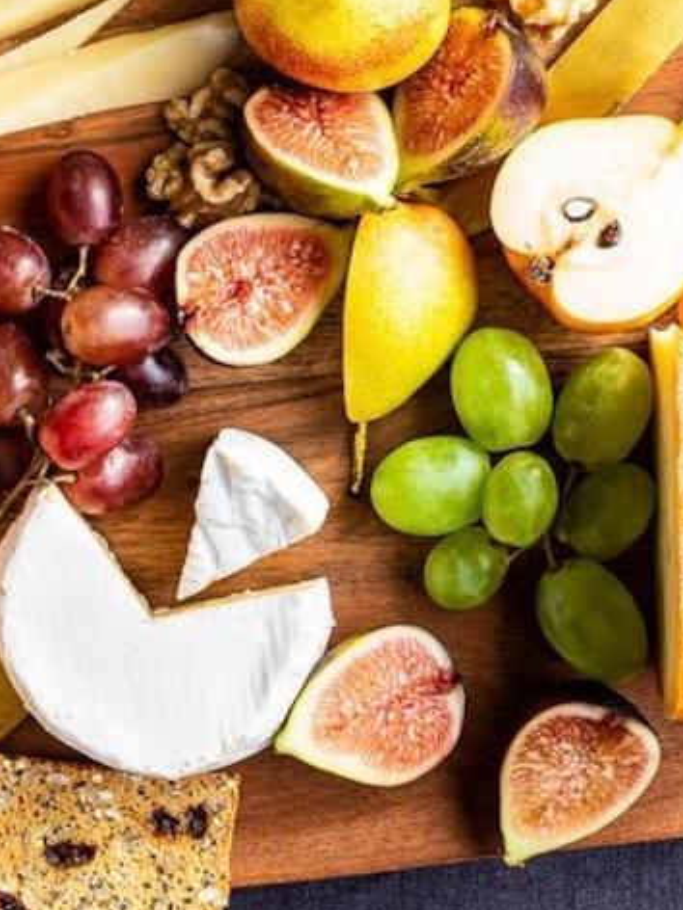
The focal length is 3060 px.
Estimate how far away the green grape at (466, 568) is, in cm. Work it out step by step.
Edges: (422, 567), (509, 567)
Physical size ~ 2.1 cm
Size in the image = 509 - 422 = 87 px
Depth = focal length * physical size / size in the image = 3060 * 2.1 / 87 = 73.9 cm
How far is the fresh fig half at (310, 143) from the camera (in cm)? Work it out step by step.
Edges: (245, 148), (398, 148)
Physical size ~ 3.7 cm
Size in the image = 398 - 245 = 153 px
Depth = focal length * physical size / size in the image = 3060 * 3.7 / 153 = 74.0 cm
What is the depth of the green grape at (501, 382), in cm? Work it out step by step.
Edges: (499, 327), (499, 454)
Physical size ~ 3.1 cm
Size in the image = 454 - 327 = 127 px
Depth = focal length * physical size / size in the image = 3060 * 3.1 / 127 = 74.7 cm
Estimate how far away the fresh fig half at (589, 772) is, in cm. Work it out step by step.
Edges: (571, 699), (571, 846)
Physical size ~ 3.6 cm
Size in the image = 846 - 699 = 147 px
Depth = focal length * physical size / size in the image = 3060 * 3.6 / 147 = 74.9 cm
